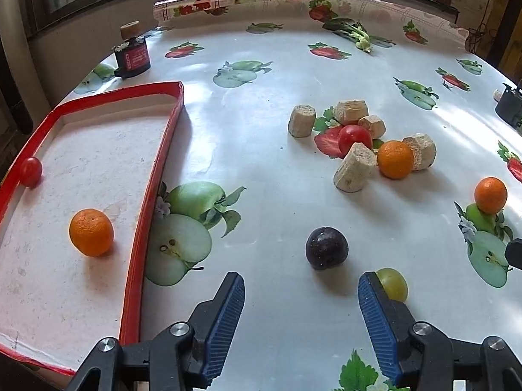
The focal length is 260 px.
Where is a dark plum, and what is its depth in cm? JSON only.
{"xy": [327, 248], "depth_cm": 16.3}
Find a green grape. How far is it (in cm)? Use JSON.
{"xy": [393, 283], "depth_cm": 15.0}
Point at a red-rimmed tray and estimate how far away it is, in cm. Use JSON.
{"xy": [157, 167], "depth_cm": 18.2}
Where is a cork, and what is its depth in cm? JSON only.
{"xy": [131, 30], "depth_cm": 27.4}
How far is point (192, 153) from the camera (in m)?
0.229
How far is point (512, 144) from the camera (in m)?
0.315
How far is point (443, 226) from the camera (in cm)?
20.6
